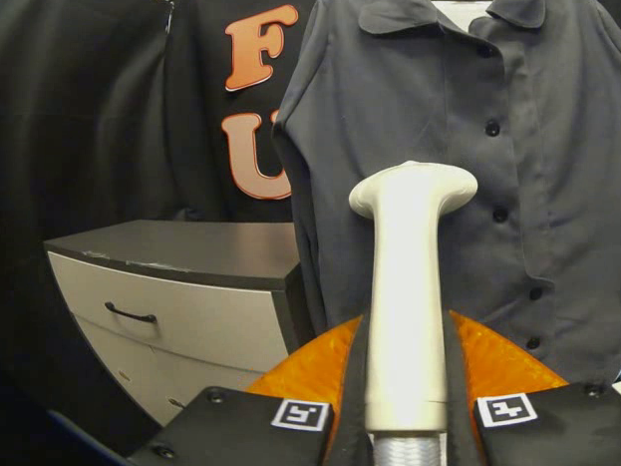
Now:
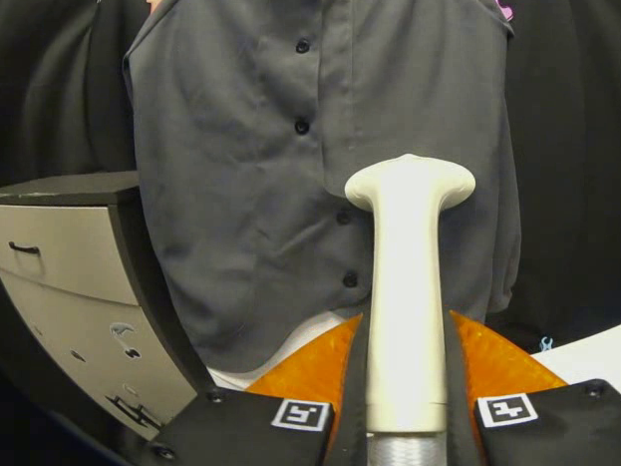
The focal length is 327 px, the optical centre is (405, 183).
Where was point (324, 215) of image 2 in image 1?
[519, 294]
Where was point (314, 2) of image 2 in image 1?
[497, 76]
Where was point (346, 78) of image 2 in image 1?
[538, 164]
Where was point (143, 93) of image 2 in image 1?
[313, 171]
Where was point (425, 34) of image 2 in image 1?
[598, 114]
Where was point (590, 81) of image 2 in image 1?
out of view
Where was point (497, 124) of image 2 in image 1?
out of view
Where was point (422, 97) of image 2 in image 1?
[602, 180]
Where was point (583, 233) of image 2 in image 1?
out of view
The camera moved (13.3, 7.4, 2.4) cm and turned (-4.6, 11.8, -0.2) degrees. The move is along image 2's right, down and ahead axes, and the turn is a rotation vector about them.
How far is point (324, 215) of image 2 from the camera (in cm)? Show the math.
In image 1: (519, 294)
Lens distortion: too large to triangulate
Estimated depth ~ 32.2 cm
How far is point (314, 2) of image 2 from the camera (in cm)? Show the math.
In image 1: (497, 76)
Lens distortion: too large to triangulate
Estimated depth ~ 30.0 cm
